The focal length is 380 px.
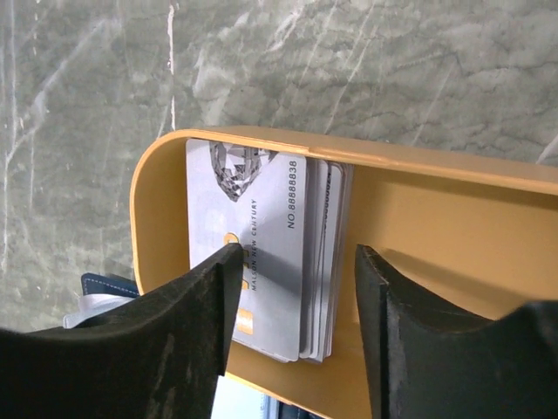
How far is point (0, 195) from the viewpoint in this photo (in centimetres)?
30.8

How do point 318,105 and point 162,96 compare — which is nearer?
point 318,105

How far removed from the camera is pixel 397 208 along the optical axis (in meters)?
0.147

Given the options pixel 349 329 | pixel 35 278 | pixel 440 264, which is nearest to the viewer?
pixel 440 264

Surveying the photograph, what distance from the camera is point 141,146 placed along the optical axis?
21.7cm

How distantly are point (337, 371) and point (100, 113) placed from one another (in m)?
0.191

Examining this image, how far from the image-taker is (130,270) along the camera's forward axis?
9.87 inches

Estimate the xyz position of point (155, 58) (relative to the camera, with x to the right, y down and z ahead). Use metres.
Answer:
(-0.062, -0.076, 0.196)

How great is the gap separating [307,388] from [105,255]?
0.168 m

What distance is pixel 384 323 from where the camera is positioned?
8.2 centimetres

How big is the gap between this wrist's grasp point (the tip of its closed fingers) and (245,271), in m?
0.023

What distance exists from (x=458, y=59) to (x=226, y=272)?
4.25 inches

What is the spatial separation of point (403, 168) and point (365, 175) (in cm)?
4.8

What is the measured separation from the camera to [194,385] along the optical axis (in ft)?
0.294

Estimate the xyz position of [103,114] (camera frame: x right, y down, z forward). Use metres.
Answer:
(-0.100, -0.054, 0.226)

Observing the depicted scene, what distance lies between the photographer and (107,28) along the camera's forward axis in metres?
0.207

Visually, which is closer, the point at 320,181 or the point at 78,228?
the point at 320,181

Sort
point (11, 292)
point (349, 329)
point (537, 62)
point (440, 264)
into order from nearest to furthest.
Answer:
1. point (537, 62)
2. point (440, 264)
3. point (349, 329)
4. point (11, 292)

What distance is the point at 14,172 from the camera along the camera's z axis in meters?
0.290

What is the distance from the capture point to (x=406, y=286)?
96 mm

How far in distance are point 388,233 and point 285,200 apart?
47mm

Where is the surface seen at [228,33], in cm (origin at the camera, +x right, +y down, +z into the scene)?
(-2.2, -7.8, 17.1)

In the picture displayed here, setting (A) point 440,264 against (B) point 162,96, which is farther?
(B) point 162,96

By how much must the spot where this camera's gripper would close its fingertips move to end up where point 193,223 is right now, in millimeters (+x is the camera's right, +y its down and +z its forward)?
(-44, -12, 15)

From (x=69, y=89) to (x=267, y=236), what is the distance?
0.561 feet

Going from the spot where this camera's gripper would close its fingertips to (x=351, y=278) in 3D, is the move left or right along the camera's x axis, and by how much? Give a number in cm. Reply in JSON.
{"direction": "right", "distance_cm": 2.4}

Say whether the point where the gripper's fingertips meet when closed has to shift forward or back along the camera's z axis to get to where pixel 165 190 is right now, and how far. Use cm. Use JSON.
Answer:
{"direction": "forward", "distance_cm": 1.9}
